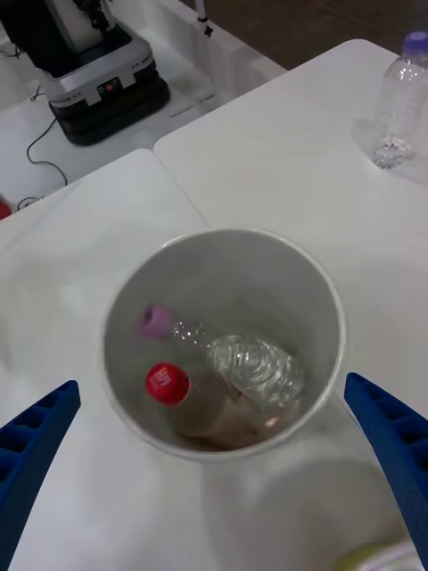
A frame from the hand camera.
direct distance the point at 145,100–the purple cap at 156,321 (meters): 2.20
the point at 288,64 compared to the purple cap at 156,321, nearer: purple cap at 156,321
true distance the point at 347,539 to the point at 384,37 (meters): 2.62
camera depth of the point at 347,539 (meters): 0.38
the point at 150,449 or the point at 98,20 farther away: point at 98,20
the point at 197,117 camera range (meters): 2.12
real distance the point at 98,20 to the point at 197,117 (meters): 0.70
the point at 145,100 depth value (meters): 2.16
